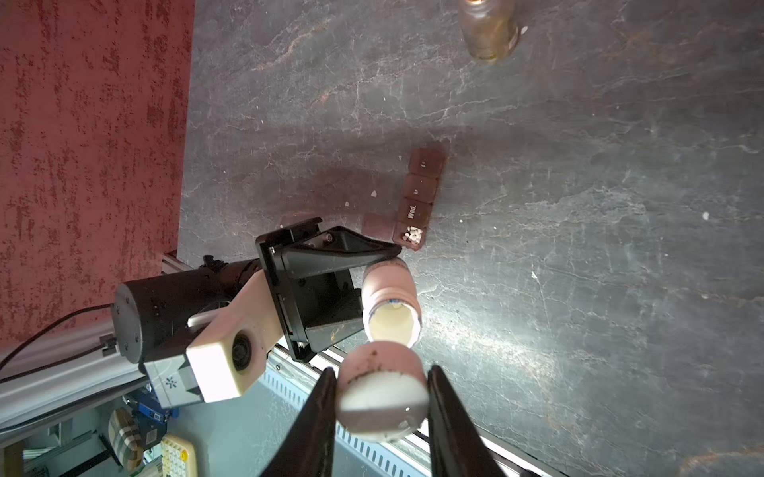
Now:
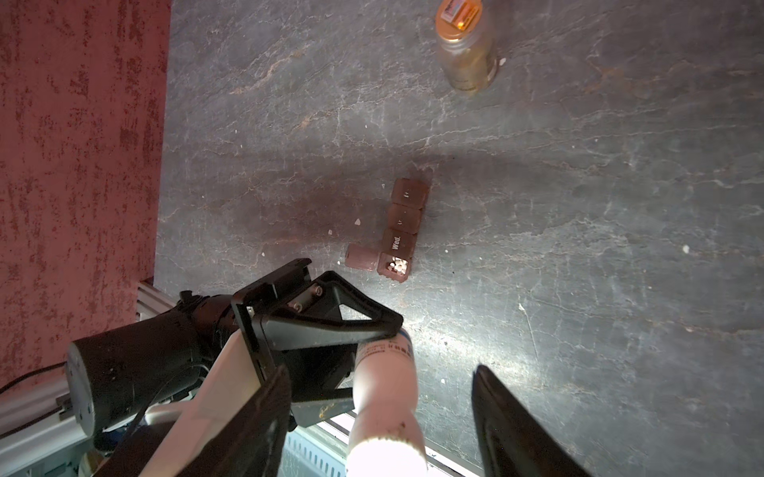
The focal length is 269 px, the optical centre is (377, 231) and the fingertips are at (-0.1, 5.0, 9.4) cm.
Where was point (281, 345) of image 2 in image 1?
[298, 273]
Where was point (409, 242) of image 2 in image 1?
[424, 211]
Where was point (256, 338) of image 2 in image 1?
[276, 272]
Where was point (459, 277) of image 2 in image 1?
[473, 246]
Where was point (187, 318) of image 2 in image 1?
[214, 275]
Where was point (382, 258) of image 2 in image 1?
[397, 228]
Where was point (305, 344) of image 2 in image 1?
[319, 271]
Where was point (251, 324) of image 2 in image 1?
[272, 259]
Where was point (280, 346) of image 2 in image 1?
[297, 274]
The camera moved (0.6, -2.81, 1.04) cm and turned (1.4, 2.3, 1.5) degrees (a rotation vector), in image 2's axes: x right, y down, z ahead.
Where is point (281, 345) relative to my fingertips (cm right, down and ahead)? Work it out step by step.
Same point in image 1: (298, 273)
Lens distortion: small, but non-square pixels can throw off triangulation
Estimated depth ≈ 16.5 cm
Right of the camera ≈ -5.9 cm
Down from the camera ≈ 6.5 cm
Offset = (right, down, depth) - fingertips = (-5.9, 6.5, 16.5) - (-0.1, 5.0, 9.4) = (-5.8, 1.5, 7.1) cm
Would the fingertips close on that exact spot? no
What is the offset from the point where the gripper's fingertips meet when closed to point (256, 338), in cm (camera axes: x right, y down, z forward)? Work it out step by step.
Same point in image 1: (276, 272)
Lens distortion: small, but non-square pixels can throw off triangulation
Estimated depth ≈ 18.2 cm
Right of the camera ≈ -8.2 cm
Down from the camera ≈ 6.8 cm
Offset = (right, down, depth) - fingertips = (-8.2, 6.8, 18.2) - (-0.1, 5.0, 9.4) = (-8.1, 1.8, 8.8) cm
Would the fingertips close on that exact spot? no
